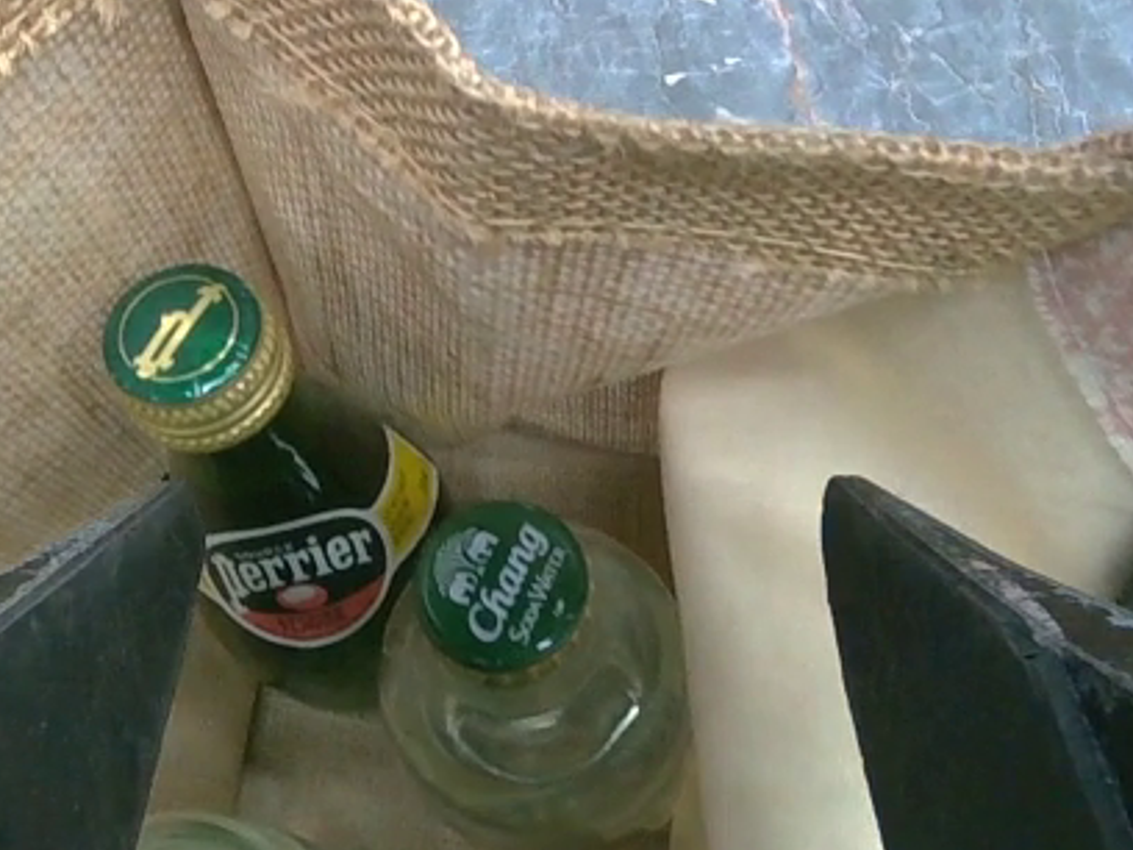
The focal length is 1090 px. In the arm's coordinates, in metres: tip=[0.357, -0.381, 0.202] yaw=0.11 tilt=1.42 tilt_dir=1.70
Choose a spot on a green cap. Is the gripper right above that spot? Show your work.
Green cap: pixel (501, 573)
Where the gripper would land: (520, 541)
Gap right in the image ~ -0.003 m
Gap up in the image ~ -0.005 m
Image right, in the arm's axes = (cos(yaw), sin(yaw)) = (cos(0.11), sin(0.11)) = (0.994, 0.110)
Image up, in the arm's axes = (-sin(yaw), cos(yaw)) = (-0.110, 0.994)
Move = gap right * image right + gap up * image up = -0.003 * (0.994, 0.110) + (-0.005) * (-0.110, 0.994) = (-0.002, -0.005) m
New position = tip + move = (0.357, -0.381) + (-0.002, -0.005) = (0.355, -0.386) m
Length of the move = sqrt((-0.002)**2 + (-0.005)**2) = 0.005 m
Lined up (within 0.02 m)? 0.005 < 0.02, so yes
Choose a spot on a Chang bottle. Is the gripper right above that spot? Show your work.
Chang bottle: pixel (534, 656)
Where the gripper would land: (520, 541)
Gap right in the image ~ 0.002 m
Gap up in the image ~ -0.016 m
Image right, in the arm's axes = (cos(yaw), sin(yaw)) = (cos(0.11), sin(0.11)) = (0.994, 0.110)
Image up, in the arm's axes = (-sin(yaw), cos(yaw)) = (-0.110, 0.994)
Move = gap right * image right + gap up * image up = 0.002 * (0.994, 0.110) + (-0.016) * (-0.110, 0.994) = (0.004, -0.016) m
New position = tip + move = (0.357, -0.381) + (0.004, -0.016) = (0.361, -0.397) m
Length of the move = sqrt(0.004**2 + (-0.016)**2) = 0.016 m
Lined up (within 0.02 m)? 0.016 < 0.02, so yes
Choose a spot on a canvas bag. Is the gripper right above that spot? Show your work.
Canvas bag: pixel (51, 43)
Where the gripper would land: (520, 541)
Gap right in the image ~ -0.049 m
Gap up in the image ~ 0.045 m
Image right, in the arm's axes = (cos(yaw), sin(yaw)) = (cos(0.11), sin(0.11)) = (0.994, 0.110)
Image up, in the arm's axes = (-sin(yaw), cos(yaw)) = (-0.110, 0.994)
Move = gap right * image right + gap up * image up = -0.049 * (0.994, 0.110) + 0.045 * (-0.110, 0.994) = (-0.054, 0.039) m
New position = tip + move = (0.357, -0.381) + (-0.054, 0.039) = (0.303, -0.342) m
Length of the move = sqrt((-0.054)**2 + 0.039**2) = 0.067 m
Lined up (within 0.02 m)? 0.067 >= 0.02, so no
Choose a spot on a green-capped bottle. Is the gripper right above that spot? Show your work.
Green-capped bottle: pixel (317, 501)
Where the gripper would land: (520, 541)
Gap right in the image ~ -0.041 m
Gap up in the image ~ 0.021 m
Image right, in the arm's axes = (cos(yaw), sin(yaw)) = (cos(0.11), sin(0.11)) = (0.994, 0.110)
Image up, in the arm's axes = (-sin(yaw), cos(yaw)) = (-0.110, 0.994)
Move = gap right * image right + gap up * image up = -0.041 * (0.994, 0.110) + 0.021 * (-0.110, 0.994) = (-0.043, 0.016) m
New position = tip + move = (0.357, -0.381) + (-0.043, 0.016) = (0.314, -0.365) m
Length of the move = sqrt((-0.043)**2 + 0.016**2) = 0.046 m
Lined up (within 0.02 m)? 0.046 >= 0.02, so no
